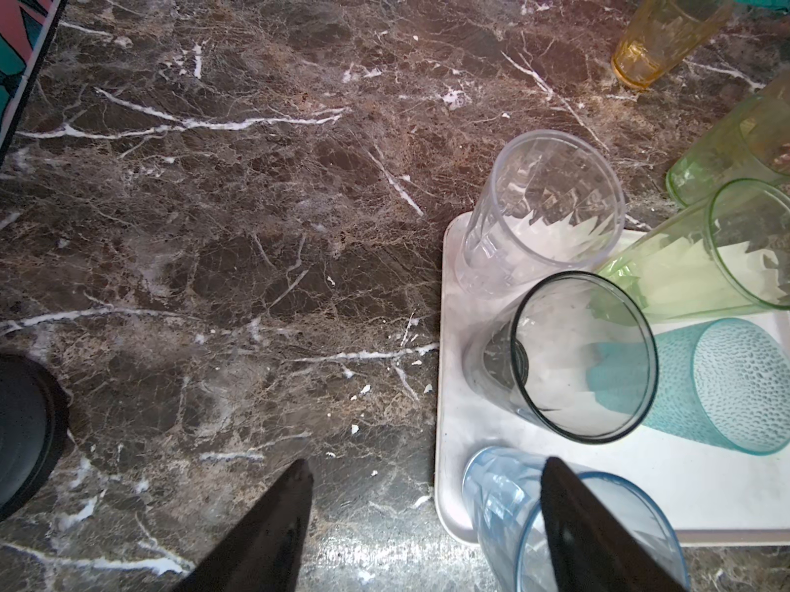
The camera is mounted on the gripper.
The off-center distance of the tall translucent green tapered tumbler at pixel [694, 266] from the gripper centerline is eighteen centimetres to the right.
Looking down the gripper's axis, the fingertips are behind the tray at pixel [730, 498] by thirteen centimetres.
In the wrist camera image, pointing straight at the tray requires the gripper to move down.
Along the tool axis, the tall translucent green tapered tumbler at pixel [694, 266] sits beyond the tool tip by fourteen centimetres.
